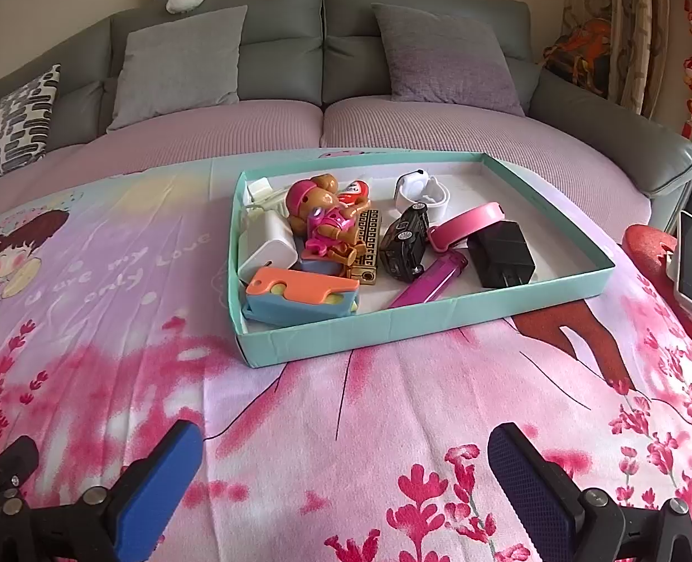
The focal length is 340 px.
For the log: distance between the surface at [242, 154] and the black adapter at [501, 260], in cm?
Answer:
41.1
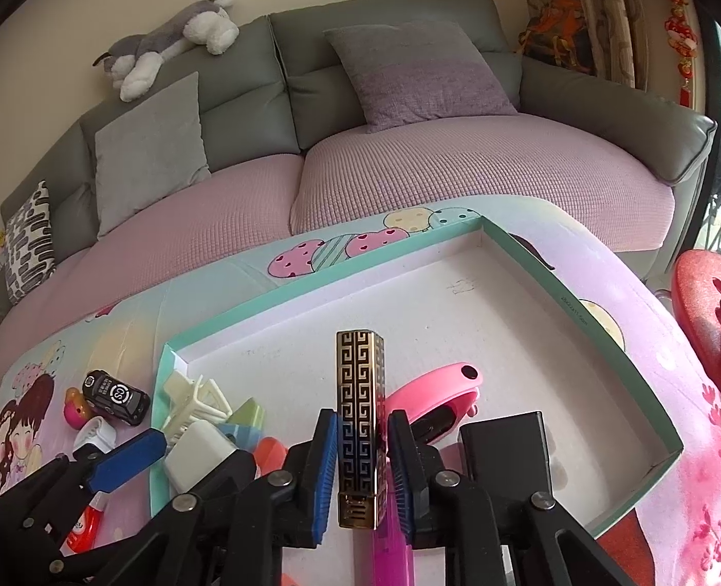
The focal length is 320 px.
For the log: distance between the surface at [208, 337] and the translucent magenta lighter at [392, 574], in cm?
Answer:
21.6
